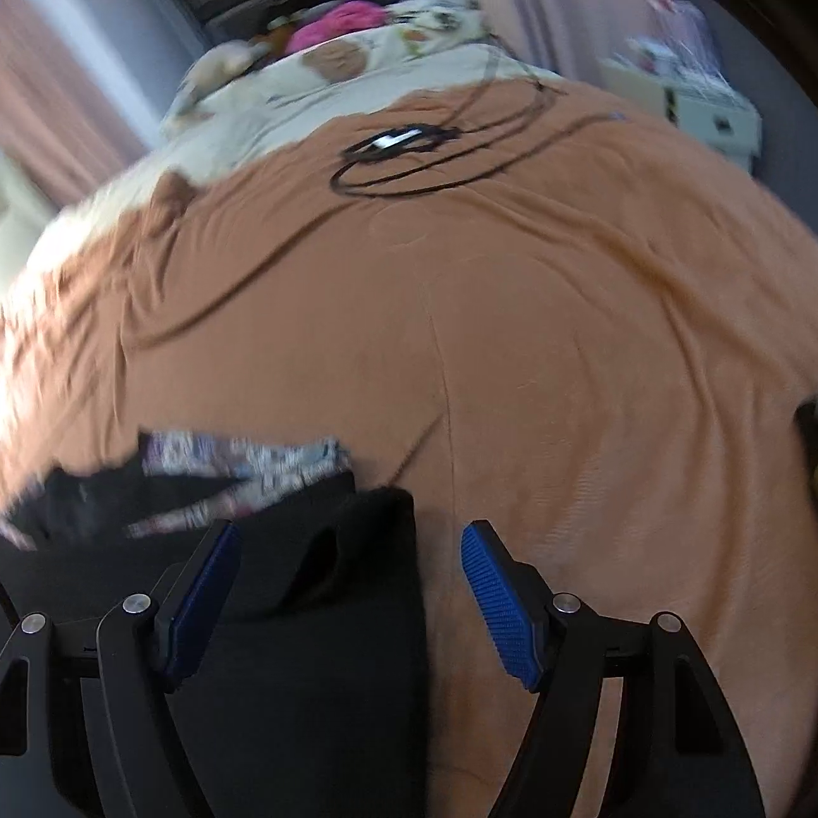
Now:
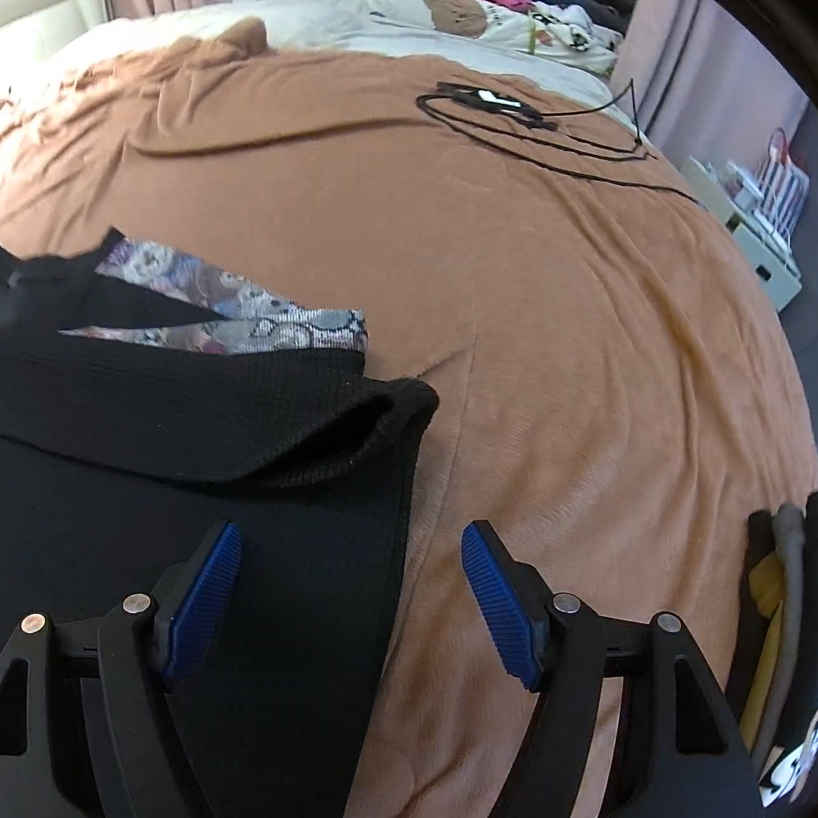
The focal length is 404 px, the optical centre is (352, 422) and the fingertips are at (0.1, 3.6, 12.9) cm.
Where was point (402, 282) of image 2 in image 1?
[371, 379]
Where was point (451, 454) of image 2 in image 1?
[450, 519]
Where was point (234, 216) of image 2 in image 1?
[226, 377]
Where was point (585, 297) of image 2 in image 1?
[543, 295]
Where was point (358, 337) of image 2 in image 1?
[337, 461]
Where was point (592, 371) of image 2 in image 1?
[569, 370]
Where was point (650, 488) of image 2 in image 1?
[664, 458]
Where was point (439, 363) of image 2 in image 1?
[419, 444]
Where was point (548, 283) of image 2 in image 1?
[499, 305]
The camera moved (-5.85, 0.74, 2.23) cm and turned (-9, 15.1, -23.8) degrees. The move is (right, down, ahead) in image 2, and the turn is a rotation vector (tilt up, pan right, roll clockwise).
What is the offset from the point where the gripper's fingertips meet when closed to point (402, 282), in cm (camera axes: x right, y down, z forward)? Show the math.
Match in image 1: (371, 379)
Lens distortion: small
With the camera's turn undone = (371, 379) rotated by (9, -15.1, 23.8) degrees = (295, 303)
Disparity in x = 295 - 402 = -107 px
Pixels from centre = 295 - 352 = -57 px
Depth = (focal length * move right - pixels from centre * move ahead) / disparity = (404 * (-5.85) - (-57) * 2.23) / (-107) = (-2363.4 - (-127.11)) / (-107) = -2236.29 / (-107) = 20.9 cm
Right of the camera: about 2.7 cm
Down from the camera: about -7.5 cm
Offset = (right, down, depth) - fingertips = (2.7, -7.5, 20.9) - (0.1, 3.6, 12.9) = (2.6, -11.1, 8.0) cm
Between the fingers? no
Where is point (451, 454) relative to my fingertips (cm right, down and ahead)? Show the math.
Match in image 1: (450, 519)
Lens distortion: small
With the camera's turn undone = (450, 519) rotated by (9, -15.1, 23.8) degrees = (311, 462)
Disparity in x = 311 - 451 = -140 px
Pixels from centre = 311 - 352 = -41 px
Depth = (focal length * move right - pixels from centre * move ahead) / disparity = (404 * (-5.85) - (-41) * 2.23) / (-140) = (-2363.4 - (-91.43)) / (-140) = -2271.97 / (-140) = 16.2 cm
Right of the camera = (x - centre x) * depth / focal length = (451 - 352) * 16.2 / 404 = 4.0 cm
Down from the camera = (y - centre y) * depth / focal length = (454 - 422) * 16.2 / 404 = 1.3 cm
Offset = (right, down, depth) - fingertips = (4.0, 1.3, 16.2) - (0.1, 3.6, 12.9) = (3.9, -2.3, 3.3) cm
Between the fingers? no
